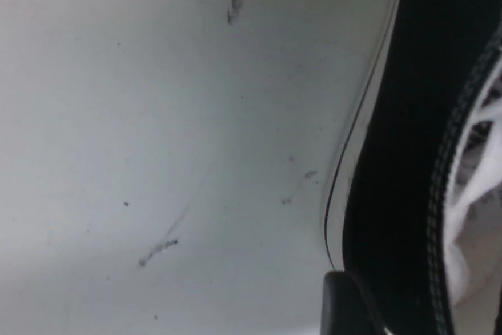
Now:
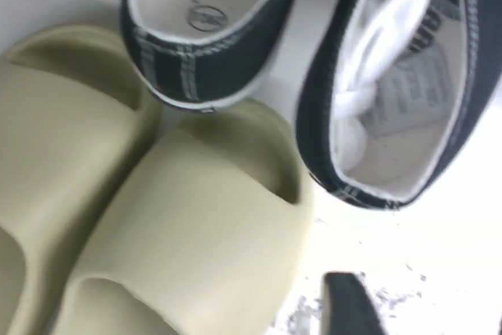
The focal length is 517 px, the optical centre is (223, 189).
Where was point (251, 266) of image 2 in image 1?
out of view
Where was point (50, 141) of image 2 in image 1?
out of view
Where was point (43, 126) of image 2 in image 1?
out of view
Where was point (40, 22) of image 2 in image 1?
out of view
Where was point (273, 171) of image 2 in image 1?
out of view
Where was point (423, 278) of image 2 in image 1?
out of view
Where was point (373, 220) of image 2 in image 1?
out of view
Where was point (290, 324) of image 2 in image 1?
out of view
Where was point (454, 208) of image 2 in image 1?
out of view
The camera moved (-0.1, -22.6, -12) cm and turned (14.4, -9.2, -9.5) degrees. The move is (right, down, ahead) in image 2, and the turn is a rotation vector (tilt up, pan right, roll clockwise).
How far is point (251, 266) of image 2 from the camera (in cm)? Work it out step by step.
Same point in image 1: out of view, so can't triangulate
Depth by eye ≈ 25.7 cm
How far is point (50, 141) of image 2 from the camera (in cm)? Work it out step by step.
Same point in image 1: out of view, so can't triangulate
Depth by eye ≈ 25.6 cm
